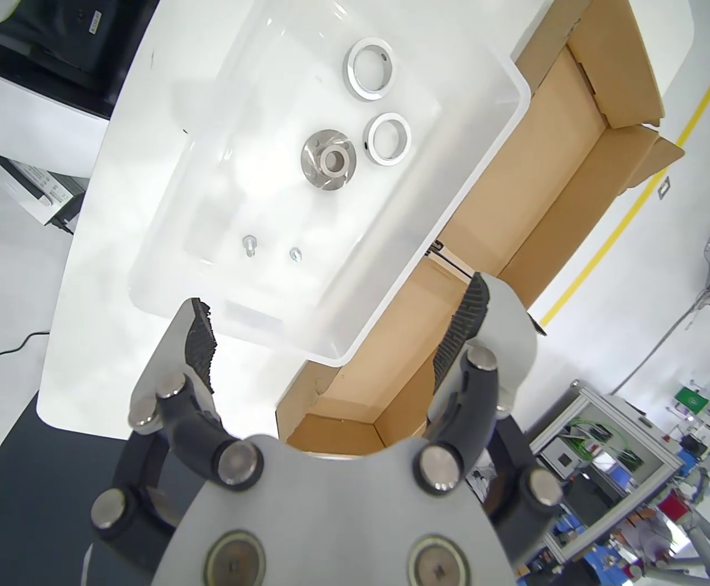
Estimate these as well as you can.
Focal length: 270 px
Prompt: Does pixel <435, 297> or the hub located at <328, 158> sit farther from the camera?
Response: Pixel <435, 297>

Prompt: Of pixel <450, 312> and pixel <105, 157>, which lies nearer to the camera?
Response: Pixel <105, 157>

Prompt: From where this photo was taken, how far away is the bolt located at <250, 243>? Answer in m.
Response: 0.282 m

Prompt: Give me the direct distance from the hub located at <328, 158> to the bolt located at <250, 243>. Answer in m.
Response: 0.117 m

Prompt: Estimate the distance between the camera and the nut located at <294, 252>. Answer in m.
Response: 0.301 m

